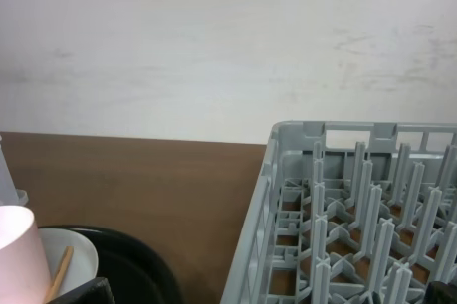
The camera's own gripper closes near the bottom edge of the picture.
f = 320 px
The lateral move that lines the hand up with the pink cup @ [0, 272] is 21.5cm left.
Only counting the approach direction, the pink cup @ [0, 272] is forward of the fingertip plane by 12.9cm.
The fingertips would draw even with the plate @ [57, 238] after a forward move of 22.8cm.
Relative to the jaws, the side-to-side position of the plate @ [57, 238] is 23.8cm left.
